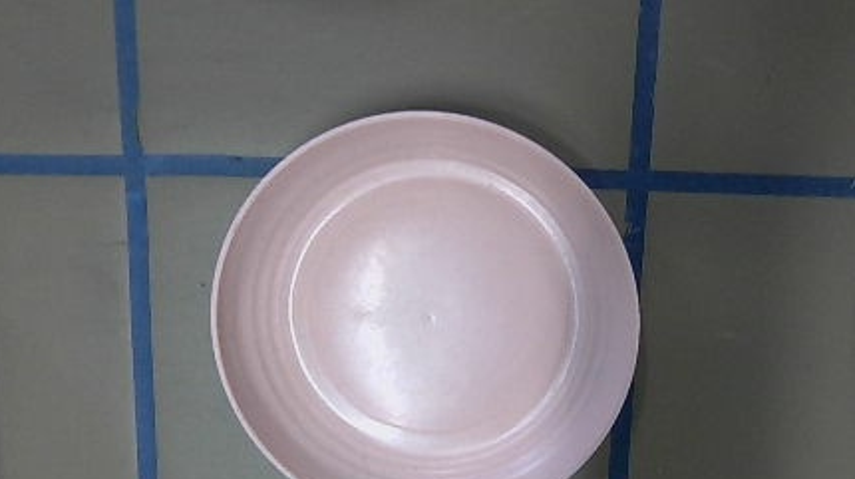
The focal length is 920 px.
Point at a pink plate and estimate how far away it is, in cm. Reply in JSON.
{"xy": [424, 311], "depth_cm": 45.7}
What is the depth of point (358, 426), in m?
0.469
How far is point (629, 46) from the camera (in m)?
0.430
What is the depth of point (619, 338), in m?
0.443
